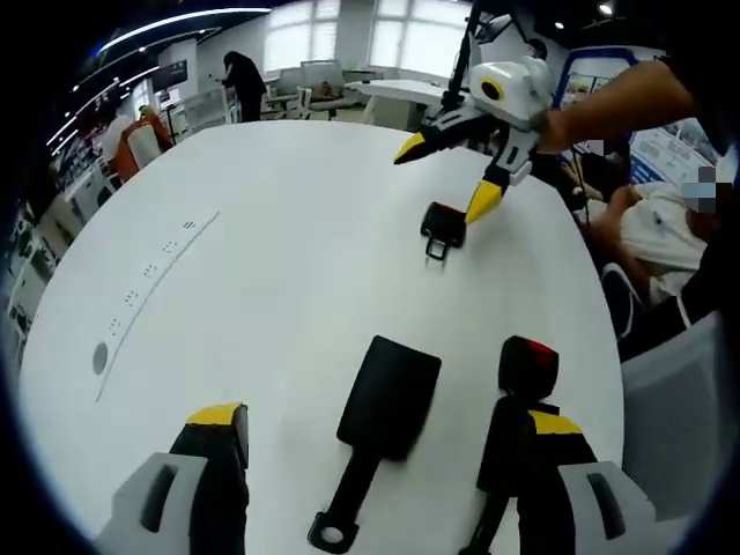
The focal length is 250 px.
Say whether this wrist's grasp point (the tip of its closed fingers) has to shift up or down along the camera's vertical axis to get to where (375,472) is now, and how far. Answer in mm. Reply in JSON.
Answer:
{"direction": "down", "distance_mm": 56}

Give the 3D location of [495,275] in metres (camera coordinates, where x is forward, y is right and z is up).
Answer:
(0.251, 0.127, 0.026)

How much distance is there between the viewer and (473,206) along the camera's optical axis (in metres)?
0.216

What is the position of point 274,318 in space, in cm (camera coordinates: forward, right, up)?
(19.3, -8.9, -1.6)

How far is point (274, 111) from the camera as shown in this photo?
7.942 feet

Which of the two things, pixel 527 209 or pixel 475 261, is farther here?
pixel 527 209

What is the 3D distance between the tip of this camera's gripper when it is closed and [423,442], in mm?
61

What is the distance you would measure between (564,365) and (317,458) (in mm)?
243

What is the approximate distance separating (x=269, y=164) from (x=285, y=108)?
3201mm

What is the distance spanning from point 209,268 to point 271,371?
140mm

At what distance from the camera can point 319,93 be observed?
1.807 metres

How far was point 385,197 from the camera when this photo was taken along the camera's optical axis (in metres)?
0.311

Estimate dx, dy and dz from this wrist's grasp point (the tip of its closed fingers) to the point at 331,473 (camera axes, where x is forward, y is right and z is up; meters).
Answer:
(0.016, -0.036, -0.058)

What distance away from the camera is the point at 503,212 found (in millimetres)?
337

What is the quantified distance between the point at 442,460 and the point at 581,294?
28.9cm

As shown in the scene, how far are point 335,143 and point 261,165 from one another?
161 mm

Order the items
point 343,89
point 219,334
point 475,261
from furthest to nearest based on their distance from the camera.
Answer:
point 343,89, point 475,261, point 219,334

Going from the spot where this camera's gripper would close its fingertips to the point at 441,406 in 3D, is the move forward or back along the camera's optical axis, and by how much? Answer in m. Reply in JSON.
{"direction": "forward", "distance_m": 0.052}

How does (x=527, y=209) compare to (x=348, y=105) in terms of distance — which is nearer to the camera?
(x=527, y=209)

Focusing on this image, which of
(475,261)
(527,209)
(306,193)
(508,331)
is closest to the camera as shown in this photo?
(508,331)

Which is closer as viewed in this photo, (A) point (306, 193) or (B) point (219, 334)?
(B) point (219, 334)

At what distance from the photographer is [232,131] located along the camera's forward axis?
19.74 inches

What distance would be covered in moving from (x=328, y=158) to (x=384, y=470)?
0.441 m

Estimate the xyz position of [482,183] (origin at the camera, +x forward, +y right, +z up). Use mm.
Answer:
(213, 103, 117)

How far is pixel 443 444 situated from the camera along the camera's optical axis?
0.151 meters

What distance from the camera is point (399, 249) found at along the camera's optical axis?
0.255 m

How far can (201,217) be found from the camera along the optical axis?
26.1 cm
